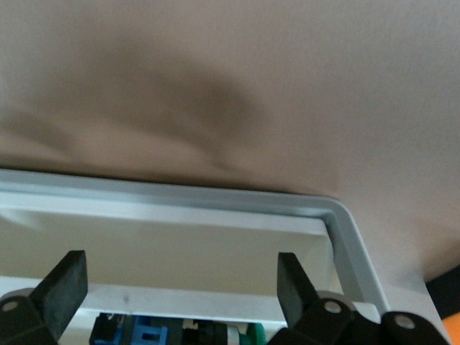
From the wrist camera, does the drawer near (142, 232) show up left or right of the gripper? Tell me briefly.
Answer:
Should be left.
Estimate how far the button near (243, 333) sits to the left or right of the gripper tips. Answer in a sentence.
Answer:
I'd say 0.031 meters right.
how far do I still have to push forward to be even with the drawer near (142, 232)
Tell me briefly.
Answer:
Estimated 0.059 meters.
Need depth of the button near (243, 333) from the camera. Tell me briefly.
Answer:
Estimated at 0.164 meters.
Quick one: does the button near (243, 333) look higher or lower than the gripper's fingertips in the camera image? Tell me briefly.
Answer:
The button near (243, 333) is lower in the camera image.
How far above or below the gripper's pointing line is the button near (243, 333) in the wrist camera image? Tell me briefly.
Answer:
About 0.032 meters down.
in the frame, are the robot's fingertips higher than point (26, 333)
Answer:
Yes.
